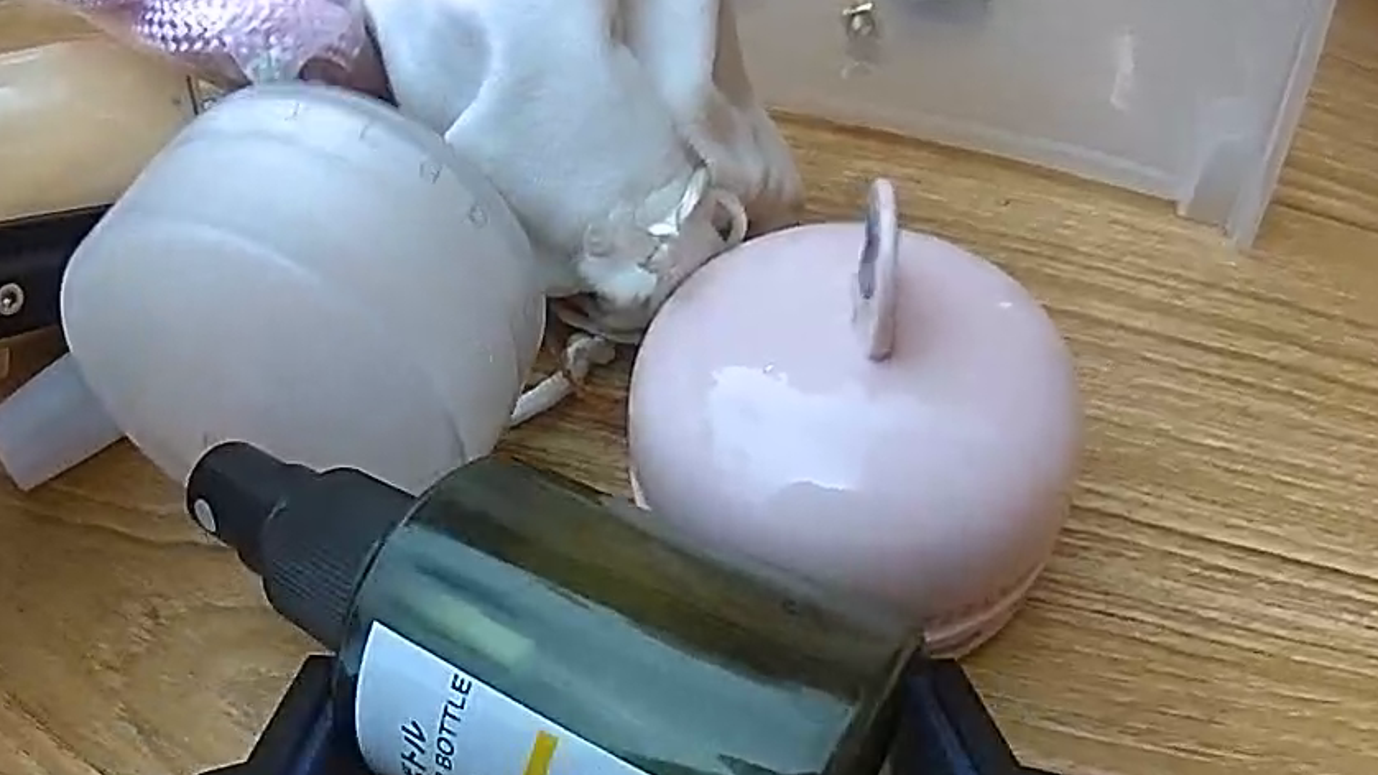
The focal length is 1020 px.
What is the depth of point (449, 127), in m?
0.145
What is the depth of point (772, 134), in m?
0.167
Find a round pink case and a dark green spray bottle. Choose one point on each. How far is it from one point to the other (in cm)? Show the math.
Round pink case: pixel (855, 408), depth ~ 11.5 cm
Dark green spray bottle: pixel (655, 719), depth ~ 8.8 cm
Gap in the image plane ~ 3.7 cm
Depth gap = 11.5 - 8.8 = 2.7 cm
Distance = sqrt(gap in the image plane**2 + depth gap**2) = sqrt(3.7**2 + 2.7**2) = 4.6 cm
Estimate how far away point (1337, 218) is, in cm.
19.4
